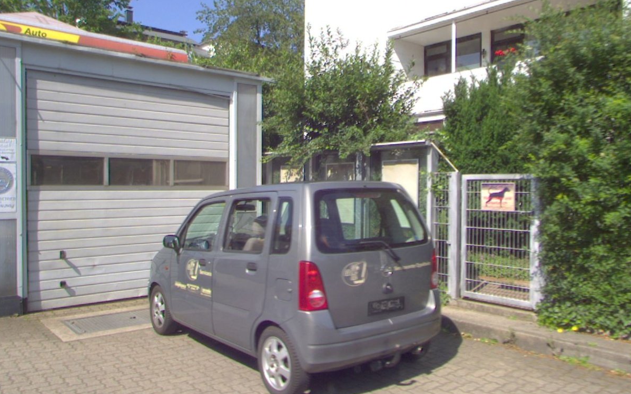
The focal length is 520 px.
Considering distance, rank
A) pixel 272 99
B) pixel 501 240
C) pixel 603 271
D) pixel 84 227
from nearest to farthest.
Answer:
1. pixel 603 271
2. pixel 84 227
3. pixel 501 240
4. pixel 272 99

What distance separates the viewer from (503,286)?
7.02 metres

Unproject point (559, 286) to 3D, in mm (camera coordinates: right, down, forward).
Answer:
(2460, 863, 5282)

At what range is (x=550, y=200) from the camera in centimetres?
521

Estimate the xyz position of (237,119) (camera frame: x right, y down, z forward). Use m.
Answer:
(-1.30, -1.22, 8.45)

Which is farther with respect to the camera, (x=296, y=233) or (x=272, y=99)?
(x=272, y=99)

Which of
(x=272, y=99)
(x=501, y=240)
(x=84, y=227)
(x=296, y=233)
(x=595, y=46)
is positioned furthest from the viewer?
(x=272, y=99)

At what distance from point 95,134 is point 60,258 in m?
1.67

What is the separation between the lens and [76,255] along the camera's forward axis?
6.95 meters

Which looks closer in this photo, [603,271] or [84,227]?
[603,271]

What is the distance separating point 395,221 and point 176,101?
4.41 meters

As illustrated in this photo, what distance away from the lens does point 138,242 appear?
24.6ft

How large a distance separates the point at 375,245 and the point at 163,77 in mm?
4992

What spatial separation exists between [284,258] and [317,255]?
29 cm

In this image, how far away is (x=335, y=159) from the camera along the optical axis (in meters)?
7.97

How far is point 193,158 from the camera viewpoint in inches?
316

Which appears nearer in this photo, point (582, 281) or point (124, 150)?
point (582, 281)

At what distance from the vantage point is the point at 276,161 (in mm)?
9078

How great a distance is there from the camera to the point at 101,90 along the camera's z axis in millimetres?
7092

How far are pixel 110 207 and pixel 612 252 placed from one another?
6.13 m

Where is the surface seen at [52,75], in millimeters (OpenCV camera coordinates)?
(-3429, -1522, 6663)

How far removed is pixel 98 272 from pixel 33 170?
1.57 metres

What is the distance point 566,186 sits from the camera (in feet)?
16.8
